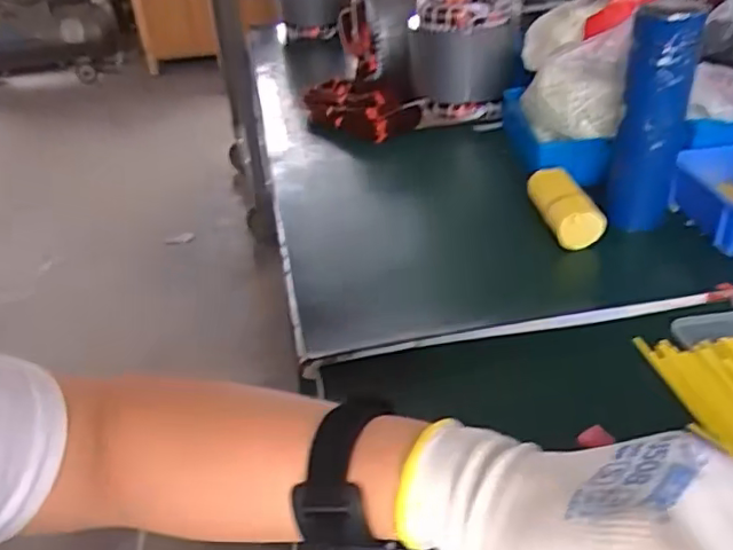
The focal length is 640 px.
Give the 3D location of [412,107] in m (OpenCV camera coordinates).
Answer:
(0.069, -0.248, 0.953)

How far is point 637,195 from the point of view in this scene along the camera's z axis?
27.66 inches

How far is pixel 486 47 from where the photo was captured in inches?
39.45

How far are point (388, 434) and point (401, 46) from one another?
0.86m

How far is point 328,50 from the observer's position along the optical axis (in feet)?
4.84

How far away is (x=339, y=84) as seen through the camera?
1066 mm

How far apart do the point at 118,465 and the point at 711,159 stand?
71.1 cm

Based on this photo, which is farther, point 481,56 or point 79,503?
point 481,56

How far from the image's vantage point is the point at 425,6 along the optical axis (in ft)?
3.16

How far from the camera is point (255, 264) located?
6.906 ft

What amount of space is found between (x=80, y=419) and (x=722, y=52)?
831 mm

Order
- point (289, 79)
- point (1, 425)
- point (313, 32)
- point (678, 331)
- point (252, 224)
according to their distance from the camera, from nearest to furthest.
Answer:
point (1, 425) → point (678, 331) → point (289, 79) → point (313, 32) → point (252, 224)

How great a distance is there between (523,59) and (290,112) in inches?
15.45

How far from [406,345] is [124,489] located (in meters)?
0.29

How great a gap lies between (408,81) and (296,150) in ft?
0.93

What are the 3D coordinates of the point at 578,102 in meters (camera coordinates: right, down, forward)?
(0.260, -0.211, 0.789)

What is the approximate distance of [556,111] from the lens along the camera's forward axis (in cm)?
80.7

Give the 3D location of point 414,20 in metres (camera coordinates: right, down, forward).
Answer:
(0.071, -0.383, 0.969)

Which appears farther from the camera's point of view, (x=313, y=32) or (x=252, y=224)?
(x=252, y=224)

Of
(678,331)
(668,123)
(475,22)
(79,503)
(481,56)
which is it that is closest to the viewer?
(79,503)

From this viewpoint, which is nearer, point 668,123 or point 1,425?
point 1,425

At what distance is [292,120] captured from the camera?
1.08 meters

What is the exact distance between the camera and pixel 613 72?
0.81 metres
